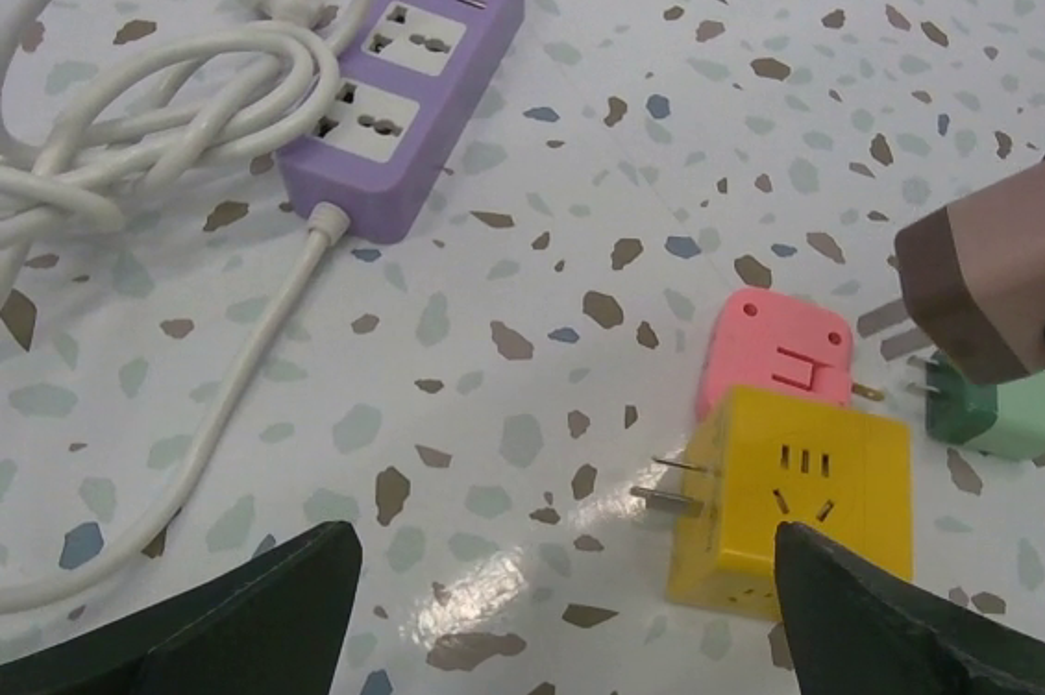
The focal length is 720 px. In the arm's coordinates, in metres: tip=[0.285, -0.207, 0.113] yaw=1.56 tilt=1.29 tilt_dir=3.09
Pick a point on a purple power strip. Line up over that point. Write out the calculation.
Purple power strip: at (380, 193)
Where the gripper would land: (533, 623)
Gap right in the picture ≈ -0.063 m
Gap up in the picture ≈ 0.145 m
Picture right, in the arm's axes = (cos(yaw), sin(yaw)) = (cos(1.56), sin(1.56)) = (0.011, 1.000)
Picture up, in the arm's axes = (-sin(yaw), cos(yaw)) = (-1.000, 0.011)
Move = gap right × picture right + gap up × picture up = -0.063 × (0.011, 1.000) + 0.145 × (-1.000, 0.011) = (-0.146, -0.061) m
Goal = tip + move = (0.285, -0.207) + (-0.146, -0.061) = (0.139, -0.268) m
Distance to move = √((-0.146)² + (-0.061)²) = 0.158 m
Lined up before moving (within 0.02 m)? 0.158 ≥ 0.02, so no
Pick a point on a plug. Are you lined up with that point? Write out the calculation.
Plug: at (1018, 418)
Where the gripper would land: (533, 623)
Gap right in the picture ≈ 0.179 m
Gap up in the picture ≈ 0.075 m
Picture right, in the arm's axes = (cos(yaw), sin(yaw)) = (cos(1.56), sin(1.56)) = (0.011, 1.000)
Picture up, in the arm's axes = (-sin(yaw), cos(yaw)) = (-1.000, 0.011)
Move = gap right × picture right + gap up × picture up = 0.179 × (0.011, 1.000) + 0.075 × (-1.000, 0.011) = (-0.073, 0.180) m
Goal = tip + move = (0.285, -0.207) + (-0.073, 0.180) = (0.212, -0.027) m
Distance to move = √((-0.073)² + 0.180²) = 0.194 m
Lined up (within 0.02 m)? 0.194 ≥ 0.02, so no
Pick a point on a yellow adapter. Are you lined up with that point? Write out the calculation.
Yellow adapter: at (774, 459)
Where the gripper would land: (533, 623)
Gap right in the picture ≈ 0.066 m
Gap up in the picture ≈ 0.039 m
Picture right, in the arm's axes = (cos(yaw), sin(yaw)) = (cos(1.56), sin(1.56)) = (0.011, 1.000)
Picture up, in the arm's axes = (-sin(yaw), cos(yaw)) = (-1.000, 0.011)
Move = gap right × picture right + gap up × picture up = 0.066 × (0.011, 1.000) + 0.039 × (-1.000, 0.011) = (-0.038, 0.066) m
Goal = tip + move = (0.285, -0.207) + (-0.038, 0.066) = (0.247, -0.141) m
Distance to move = √((-0.038)² + 0.066²) = 0.076 m
Lined up (within 0.02 m)? 0.076 ≥ 0.02, so no
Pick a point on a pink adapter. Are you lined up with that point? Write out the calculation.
Pink adapter: at (783, 344)
Where the gripper would land: (533, 623)
Gap right in the picture ≈ 0.092 m
Gap up in the picture ≈ 0.105 m
Picture right, in the arm's axes = (cos(yaw), sin(yaw)) = (cos(1.56), sin(1.56)) = (0.011, 1.000)
Picture up, in the arm's axes = (-sin(yaw), cos(yaw)) = (-1.000, 0.011)
Move = gap right × picture right + gap up × picture up = 0.092 × (0.011, 1.000) + 0.105 × (-1.000, 0.011) = (-0.104, 0.093) m
Goal = tip + move = (0.285, -0.207) + (-0.104, 0.093) = (0.181, -0.114) m
Distance to move = √((-0.104)² + 0.093²) = 0.140 m
Lined up (within 0.02 m)? 0.140 ≥ 0.02, so no
